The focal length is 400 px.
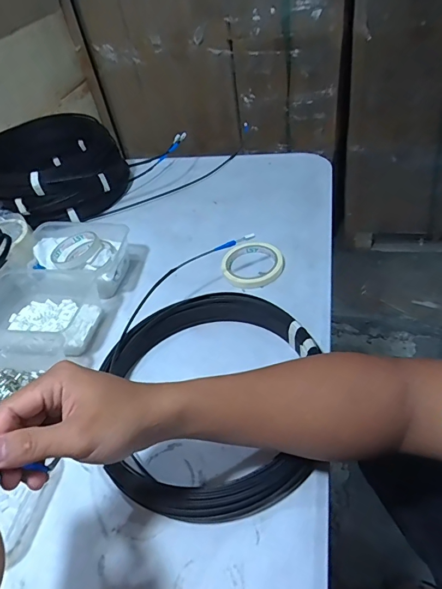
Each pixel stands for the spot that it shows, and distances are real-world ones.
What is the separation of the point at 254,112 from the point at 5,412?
133.6 cm

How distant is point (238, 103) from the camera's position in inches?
53.97

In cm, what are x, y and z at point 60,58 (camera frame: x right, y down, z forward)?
(-53.1, -78.1, 132.2)

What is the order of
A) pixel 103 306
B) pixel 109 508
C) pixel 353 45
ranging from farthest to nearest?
pixel 353 45 > pixel 103 306 > pixel 109 508

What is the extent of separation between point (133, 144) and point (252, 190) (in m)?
0.949

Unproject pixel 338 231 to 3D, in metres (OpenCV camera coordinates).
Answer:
(0.475, -0.256, 1.626)

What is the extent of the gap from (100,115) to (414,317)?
1360 mm

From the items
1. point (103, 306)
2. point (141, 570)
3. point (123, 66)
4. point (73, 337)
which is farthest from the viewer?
point (123, 66)

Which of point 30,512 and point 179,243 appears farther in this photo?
point 179,243

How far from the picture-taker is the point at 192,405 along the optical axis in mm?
318

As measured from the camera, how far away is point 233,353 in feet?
1.817

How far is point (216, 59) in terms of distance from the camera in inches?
50.49

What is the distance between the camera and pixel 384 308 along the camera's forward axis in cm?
143.1

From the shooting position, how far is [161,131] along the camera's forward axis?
1.489m

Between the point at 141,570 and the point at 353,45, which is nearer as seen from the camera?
the point at 141,570

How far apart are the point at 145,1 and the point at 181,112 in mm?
326

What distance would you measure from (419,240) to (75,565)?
1606 millimetres

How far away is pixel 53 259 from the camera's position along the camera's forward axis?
2.134ft

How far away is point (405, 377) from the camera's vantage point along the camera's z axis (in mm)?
358

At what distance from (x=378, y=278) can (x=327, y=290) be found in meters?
1.150

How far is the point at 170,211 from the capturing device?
2.583ft

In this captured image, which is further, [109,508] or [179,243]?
[179,243]

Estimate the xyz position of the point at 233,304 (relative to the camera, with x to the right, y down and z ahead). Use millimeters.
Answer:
(17, 14, 545)
